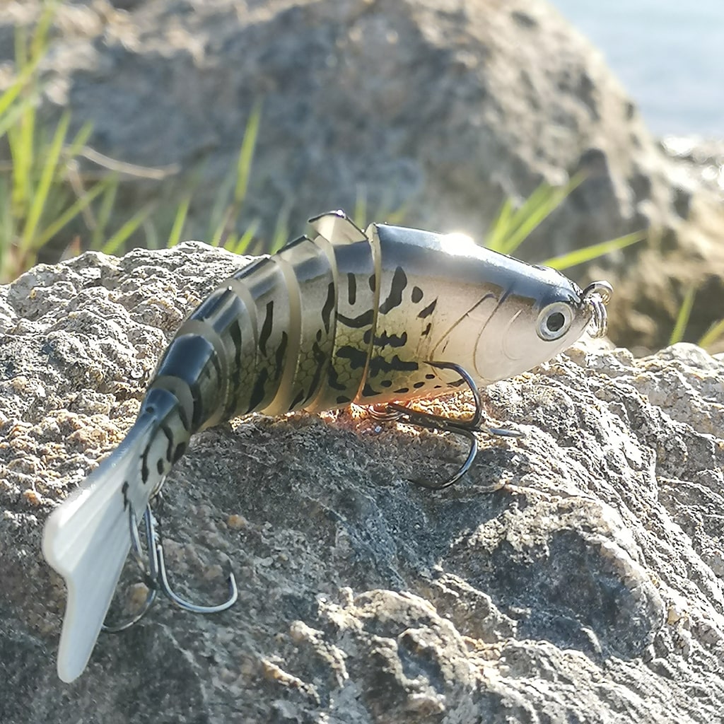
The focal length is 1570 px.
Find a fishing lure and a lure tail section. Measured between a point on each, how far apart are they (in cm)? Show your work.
Fishing lure: at (312, 363), depth ~ 23.1 cm
Lure tail section: at (97, 542), depth ~ 19.7 cm
Difference across the image ~ 3.4 cm
Depth difference = 23.1 - 19.7 = 3.4 cm
Distance = sqrt(difference across the image**2 + depth difference**2) = sqrt(3.4**2 + 3.4**2) = 4.8 cm
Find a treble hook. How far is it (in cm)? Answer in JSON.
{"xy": [445, 424], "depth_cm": 23.9}
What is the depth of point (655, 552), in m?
0.234
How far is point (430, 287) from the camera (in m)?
0.235
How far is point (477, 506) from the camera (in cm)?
22.9
